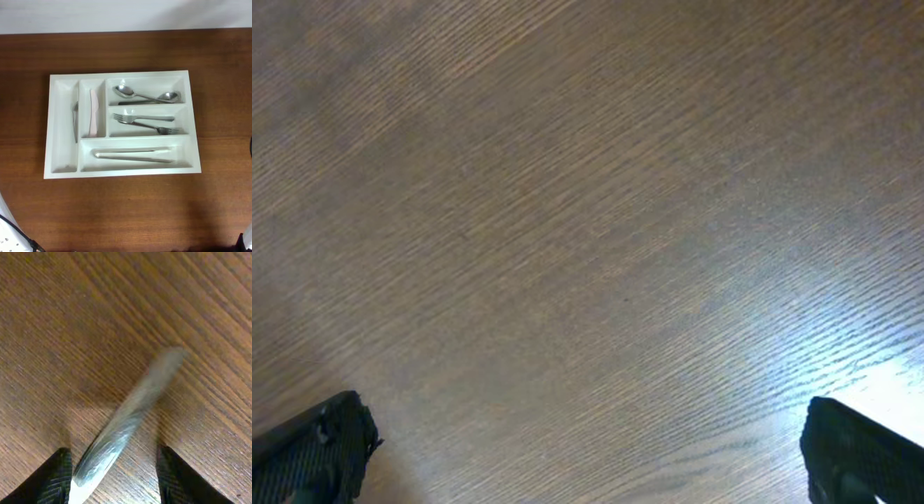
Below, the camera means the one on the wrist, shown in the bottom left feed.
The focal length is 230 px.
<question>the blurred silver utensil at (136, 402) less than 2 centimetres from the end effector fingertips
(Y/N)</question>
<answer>N</answer>
